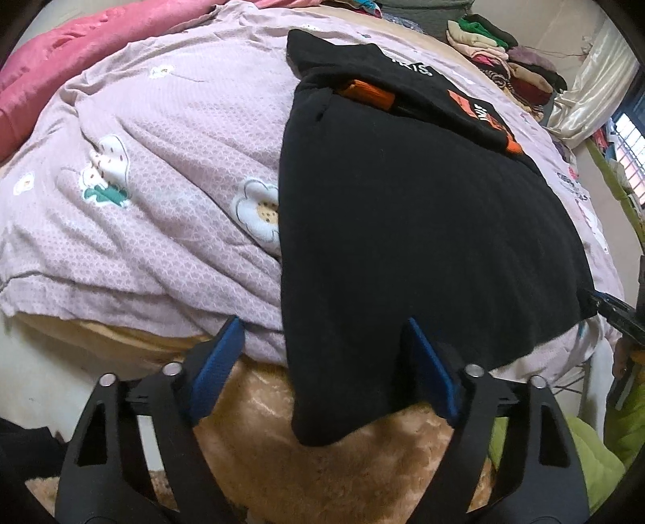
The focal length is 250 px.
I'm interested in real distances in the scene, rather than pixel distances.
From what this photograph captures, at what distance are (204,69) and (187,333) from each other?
28.0cm

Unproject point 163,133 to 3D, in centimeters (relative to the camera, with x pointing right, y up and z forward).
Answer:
(-10.2, 8.0, 12.1)

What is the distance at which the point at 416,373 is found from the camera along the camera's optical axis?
92 millimetres

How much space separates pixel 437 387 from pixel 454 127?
27.3 cm

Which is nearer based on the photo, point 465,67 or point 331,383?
point 331,383

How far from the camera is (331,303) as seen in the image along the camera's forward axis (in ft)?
0.343

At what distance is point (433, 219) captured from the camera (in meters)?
0.142

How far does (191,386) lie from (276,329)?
0.048m

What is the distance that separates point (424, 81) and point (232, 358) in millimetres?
412

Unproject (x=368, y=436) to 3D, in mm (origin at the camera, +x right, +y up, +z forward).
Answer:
(28, -108, 119)

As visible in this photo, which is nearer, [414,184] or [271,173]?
[271,173]

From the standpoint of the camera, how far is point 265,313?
0.353 feet

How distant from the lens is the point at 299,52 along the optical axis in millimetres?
224

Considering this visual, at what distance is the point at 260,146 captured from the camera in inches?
5.51

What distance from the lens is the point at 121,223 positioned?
0.337ft

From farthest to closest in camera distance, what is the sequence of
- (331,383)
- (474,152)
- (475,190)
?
(474,152)
(475,190)
(331,383)

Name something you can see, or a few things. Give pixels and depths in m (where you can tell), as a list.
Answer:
- pink blanket (61, 53)
- black shirt (403, 210): 0.136 m
- lilac flowered quilt (161, 210): 0.108 m

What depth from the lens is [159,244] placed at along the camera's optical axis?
10.5 cm
